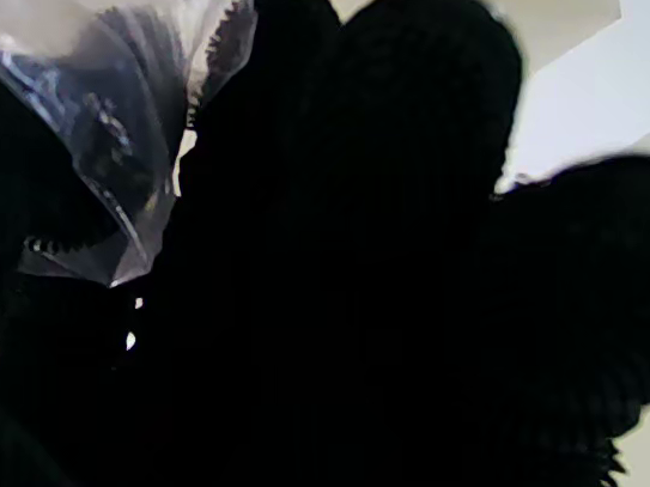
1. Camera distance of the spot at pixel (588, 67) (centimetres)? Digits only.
33.6
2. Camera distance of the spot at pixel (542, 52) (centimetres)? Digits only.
33.6
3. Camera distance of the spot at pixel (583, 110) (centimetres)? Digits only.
33.5
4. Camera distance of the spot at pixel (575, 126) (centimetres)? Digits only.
33.6
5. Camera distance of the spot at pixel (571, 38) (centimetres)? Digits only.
33.7
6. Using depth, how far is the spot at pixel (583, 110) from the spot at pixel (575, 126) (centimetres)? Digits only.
0.8
